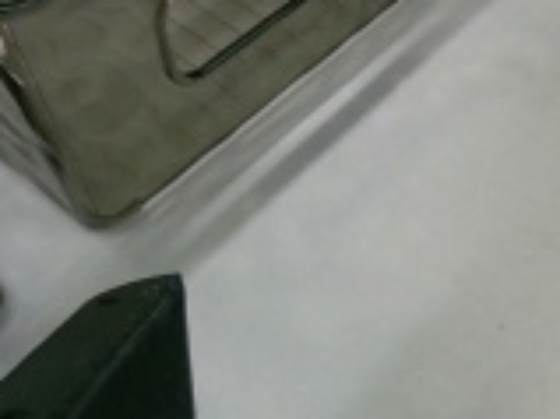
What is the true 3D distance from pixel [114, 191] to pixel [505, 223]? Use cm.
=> Approximately 10.6 centimeters.
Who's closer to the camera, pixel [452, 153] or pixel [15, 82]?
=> Pixel [15, 82], by the look of it.
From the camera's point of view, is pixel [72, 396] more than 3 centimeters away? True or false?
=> True
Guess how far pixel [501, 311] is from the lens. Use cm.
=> The camera is 19.4 centimeters from pixel [501, 311].
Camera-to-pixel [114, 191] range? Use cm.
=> That's 21.0 centimeters.
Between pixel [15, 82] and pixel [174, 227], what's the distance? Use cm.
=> Roughly 6.1 centimeters.
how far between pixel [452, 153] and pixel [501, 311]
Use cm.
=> Best guess: 5.5 centimeters.
